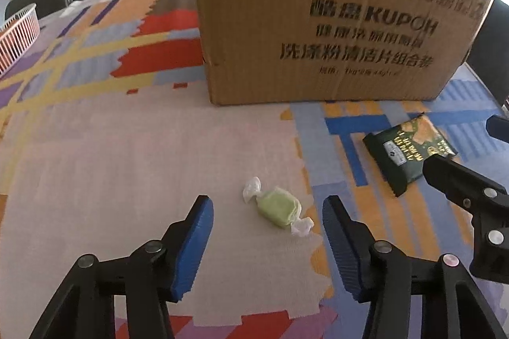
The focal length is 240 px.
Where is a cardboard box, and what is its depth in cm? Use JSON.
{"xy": [315, 4], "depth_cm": 12.4}
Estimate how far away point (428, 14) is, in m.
0.127
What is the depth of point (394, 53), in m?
0.158
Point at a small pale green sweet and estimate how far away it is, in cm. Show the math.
Position in the image: (278, 206)
Endpoints: (262, 194), (296, 219)
Apparent size = √((296 − 262)² + (219 − 194)²) = 42 px
Real size ≈ 2.5 cm
Distance from the camera = focal length × real size ÷ apparent size = 240 × 2.5 ÷ 42 = 14.3 cm
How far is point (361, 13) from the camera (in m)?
0.129
